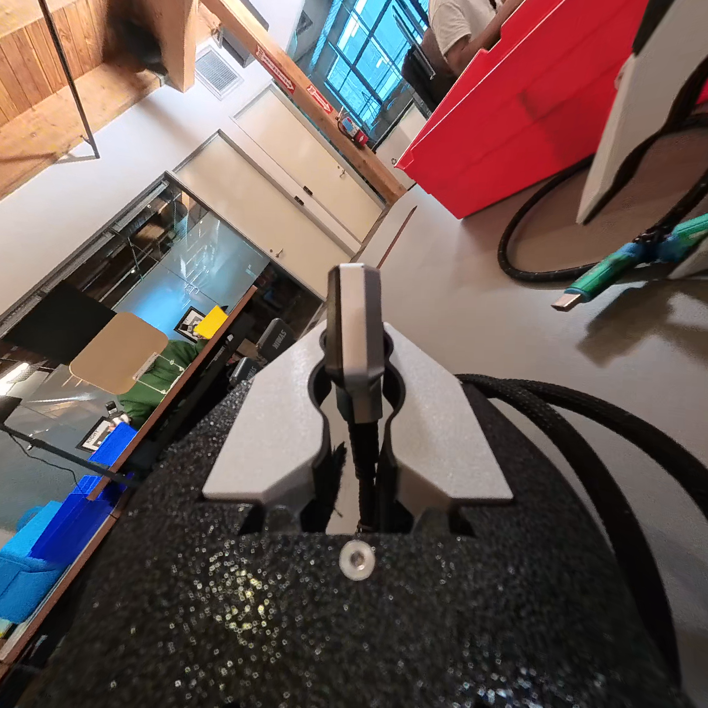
How do the spot at (652,290) and the spot at (162,159) compare, which is closer to the camera? Use a full sentence. In the depth comparison of the spot at (652,290) and the spot at (162,159), the closer one is the spot at (652,290).
Judge whether the spot at (56,417) lies more than 1 meter away from the camera. (Y/N) Y
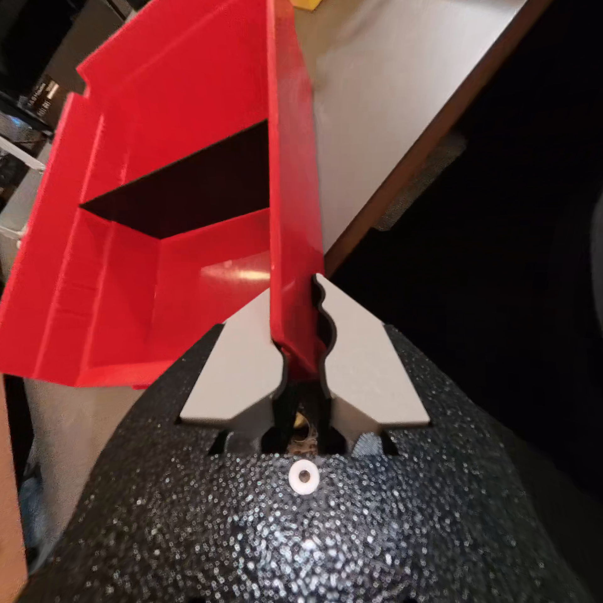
How do the spot at (137,403) and the spot at (531,276) compare, which is closer to the camera? Use a full sentence. In the depth comparison of the spot at (137,403) and the spot at (531,276), the closer one is the spot at (137,403).
Judge whether the spot at (67,196) lies more than 0.08 meters away from the camera. (Y/N) Y
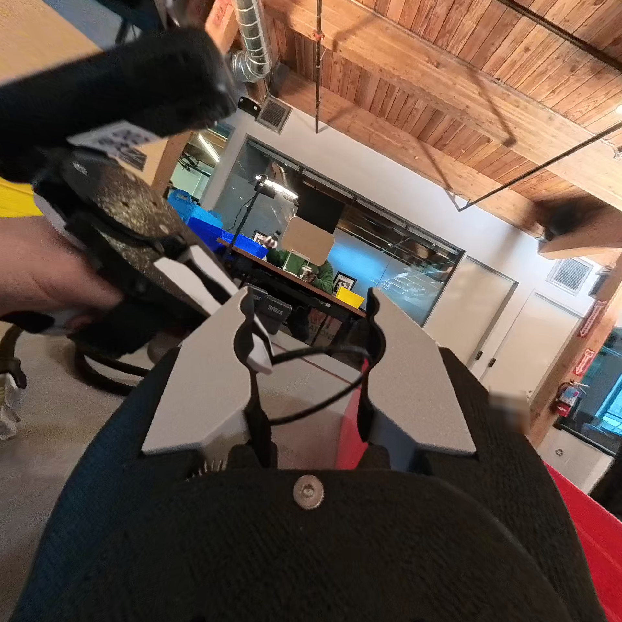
How do the spot at (75,435) and the spot at (20,164) compare, which is closer to the camera? Use a full sentence. In the depth comparison of the spot at (75,435) and the spot at (20,164), the closer one is the spot at (20,164).
Judge whether the spot at (548,16) lies more than 1.5 meters away from the camera. (Y/N) Y
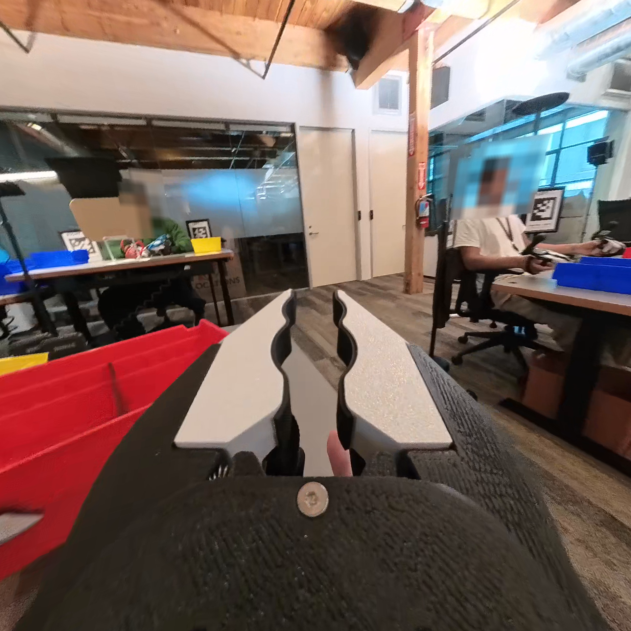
How do the spot at (434,178) and the spot at (154,342) compare, which is closer to the camera? Use a full sentence. In the depth comparison of the spot at (434,178) and the spot at (154,342), the closer one is the spot at (154,342).
Judge whether the spot at (606,256) lies more than 2.6 meters away from the camera. (Y/N) N
